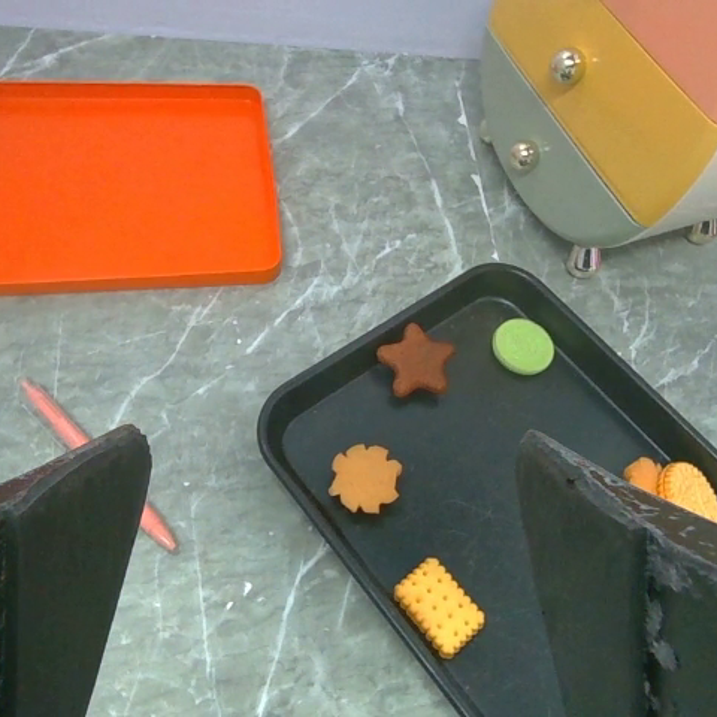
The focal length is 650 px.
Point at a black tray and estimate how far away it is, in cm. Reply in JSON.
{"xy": [451, 436], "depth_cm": 42.5}
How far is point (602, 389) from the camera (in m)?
0.457
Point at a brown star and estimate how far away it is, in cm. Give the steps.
Pixel: (416, 357)
Endpoints: (382, 362), (452, 356)
Size in the image = √((452 − 382)² + (362 − 356)²) = 70 px
Physical size ≈ 4.7 cm
Distance from the camera = focal length × physical size / size in the image = 650 × 4.7 / 70 = 43.6 cm
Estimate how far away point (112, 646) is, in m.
0.338
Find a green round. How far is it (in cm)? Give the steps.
Pixel: (522, 339)
Endpoints: (493, 347), (553, 347)
Size in the image = 553 − 493 = 60 px
Physical size ≈ 4.4 cm
Distance from the camera = focal length × physical size / size in the image = 650 × 4.4 / 60 = 47.7 cm
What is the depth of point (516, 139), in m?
0.504
